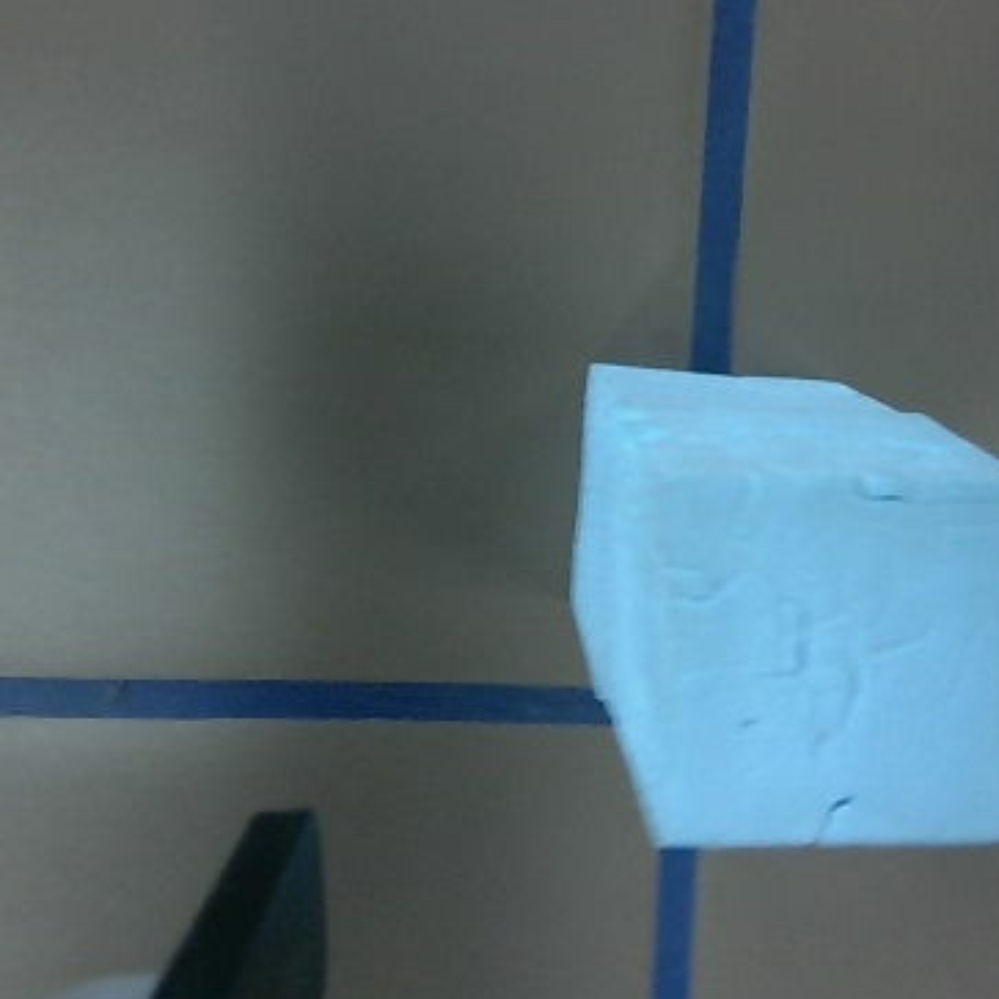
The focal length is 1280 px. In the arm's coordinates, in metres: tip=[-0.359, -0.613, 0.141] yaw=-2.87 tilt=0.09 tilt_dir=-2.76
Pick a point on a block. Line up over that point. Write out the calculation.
Block: pixel (799, 584)
Spot straight below the gripper: (664, 731)
Gap right in the picture ≈ 0.020 m
Gap up in the picture ≈ 0.023 m
Picture right, in the arm's axes = (cos(yaw), sin(yaw)) = (cos(-2.87), sin(-2.87)) = (-0.963, -0.268)
Picture up, in the arm's axes = (-sin(yaw), cos(yaw)) = (0.268, -0.963)
Move = gap right × picture right + gap up × picture up = 0.020 × (-0.963, -0.268) + 0.023 × (0.268, -0.963) = (-0.013, -0.028) m
New position = tip + move = (-0.359, -0.613) + (-0.013, -0.028) = (-0.372, -0.641) m
Length of the move = √((-0.013)² + (-0.028)²) = 0.031 m
Already lined up (within 0.02 m)? 0.031 ≥ 0.02, so no
